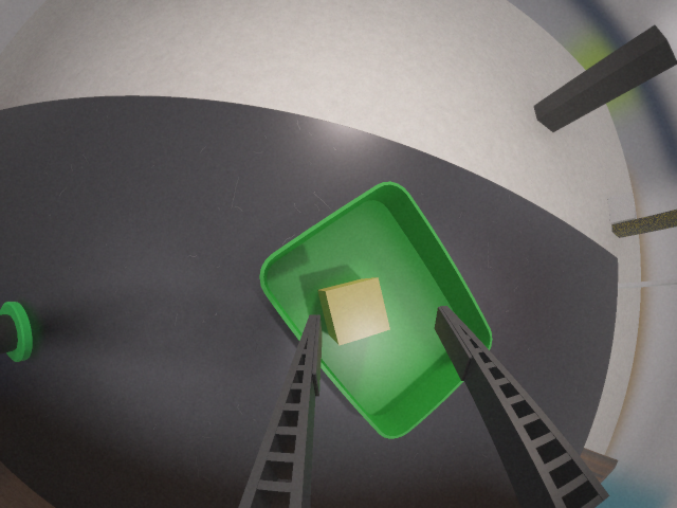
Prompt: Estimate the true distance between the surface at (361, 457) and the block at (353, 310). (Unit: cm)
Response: 21.1 cm

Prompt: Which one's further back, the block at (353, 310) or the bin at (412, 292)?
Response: The bin

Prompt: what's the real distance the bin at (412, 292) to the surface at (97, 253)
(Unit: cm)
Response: 38.6 cm

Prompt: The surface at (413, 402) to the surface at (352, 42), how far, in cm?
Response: 171.0 cm

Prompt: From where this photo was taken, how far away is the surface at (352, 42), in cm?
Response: 121.8 cm

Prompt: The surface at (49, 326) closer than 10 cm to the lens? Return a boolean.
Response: False

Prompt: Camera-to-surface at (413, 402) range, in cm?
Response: 26.7 cm

